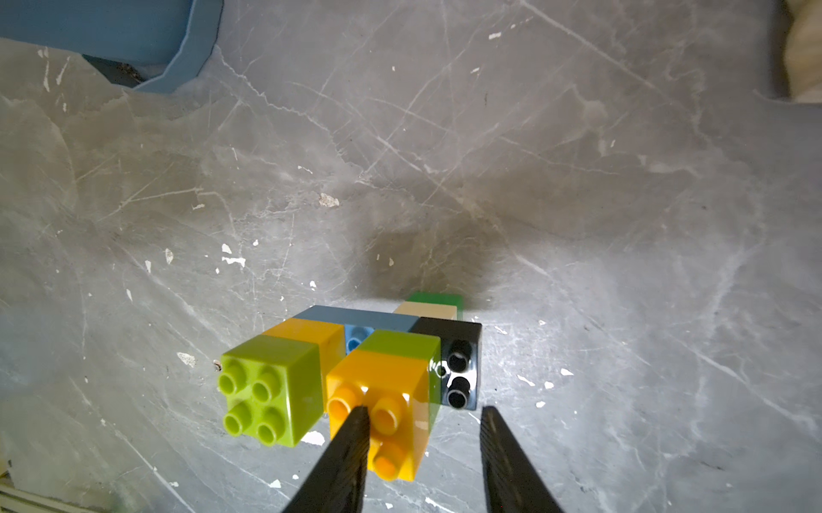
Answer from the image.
1. The lime-topped prong @ (271, 390) - right of the hand or not?
No.
2. Which way and how far, horizontally and vertically, to line the fingers up with the blue pot @ (110, 35)?
You'd go 7 inches to the left and 5 inches up.
3. To grab the yellow-topped prong @ (377, 390), do I steer left or right?
Looks like left.
4. Would the jaws have to travel up or down in the wrist-cam image to be aimed directly at the yellow-topped prong @ (377, 390)?
Up, in its own frame.
5. would 12 inches of forward travel leave the gripper short of the blue pot @ (110, 35)
No.
